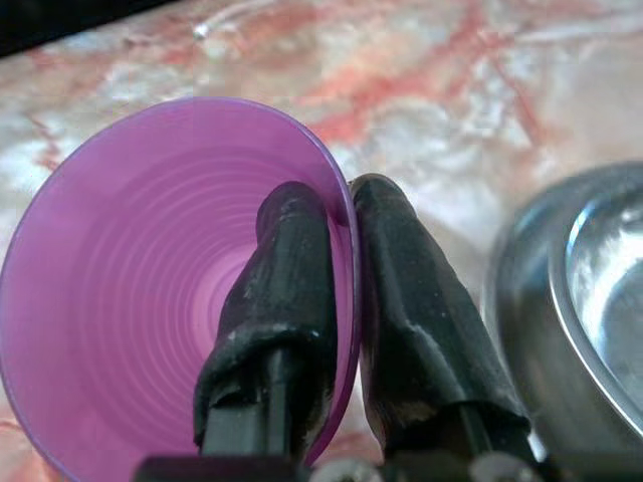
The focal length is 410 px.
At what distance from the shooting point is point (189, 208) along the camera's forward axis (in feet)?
0.464

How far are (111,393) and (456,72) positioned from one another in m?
0.344

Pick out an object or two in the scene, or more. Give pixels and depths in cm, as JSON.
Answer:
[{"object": "translucent purple plastic cup", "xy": [132, 301], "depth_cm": 13.5}]

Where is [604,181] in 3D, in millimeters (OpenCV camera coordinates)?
(119, -22, 170)

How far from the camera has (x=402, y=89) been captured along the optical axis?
0.344 metres

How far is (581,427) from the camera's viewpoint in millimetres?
123

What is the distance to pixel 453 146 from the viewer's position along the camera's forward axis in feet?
0.919

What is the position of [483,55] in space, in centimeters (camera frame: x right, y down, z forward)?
(14.5, -15.8, 36.1)

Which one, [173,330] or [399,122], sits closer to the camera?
[173,330]

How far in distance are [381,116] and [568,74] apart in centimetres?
14.9

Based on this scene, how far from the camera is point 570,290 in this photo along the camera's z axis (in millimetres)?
139

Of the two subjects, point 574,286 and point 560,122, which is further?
point 560,122

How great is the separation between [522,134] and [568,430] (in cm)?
20.7

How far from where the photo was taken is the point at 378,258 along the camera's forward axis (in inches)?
2.64

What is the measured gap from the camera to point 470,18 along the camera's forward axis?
41.8 cm

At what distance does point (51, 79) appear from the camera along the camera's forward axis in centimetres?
50.7

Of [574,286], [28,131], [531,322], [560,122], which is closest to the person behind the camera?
[531,322]

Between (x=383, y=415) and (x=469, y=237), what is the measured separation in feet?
0.564
